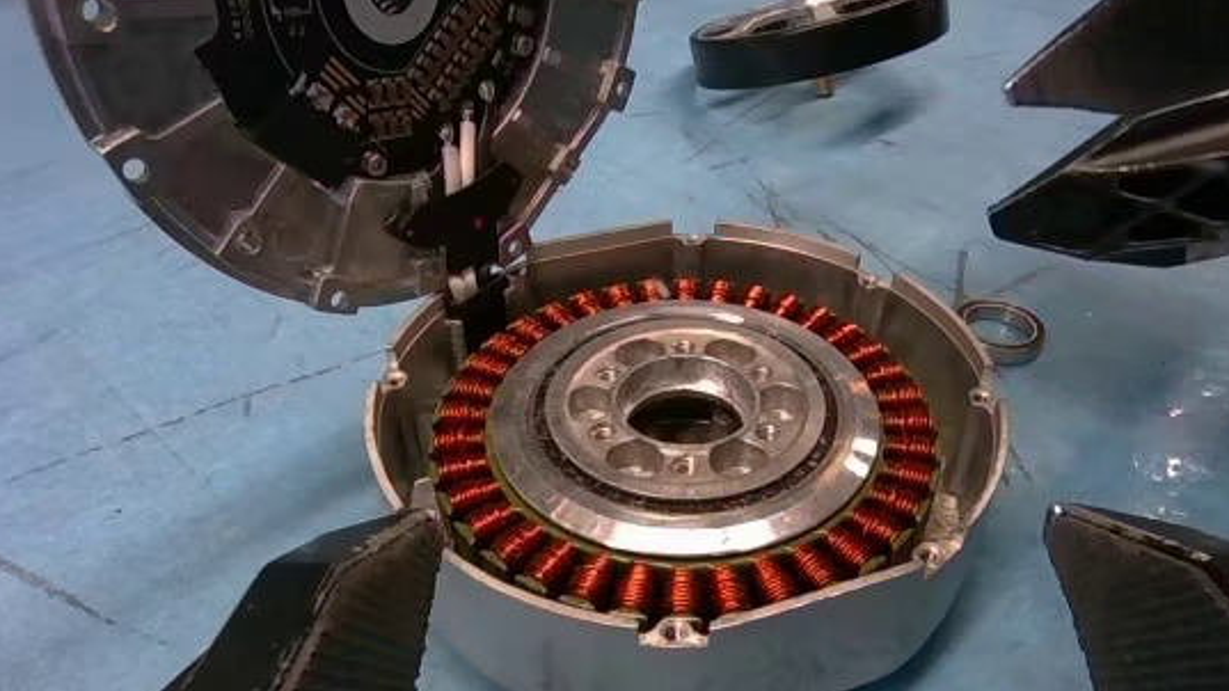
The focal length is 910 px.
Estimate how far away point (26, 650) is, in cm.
13.9
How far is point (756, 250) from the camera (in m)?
0.170
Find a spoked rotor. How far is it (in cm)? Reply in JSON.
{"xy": [820, 30], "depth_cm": 26.2}
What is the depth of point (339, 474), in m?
0.168
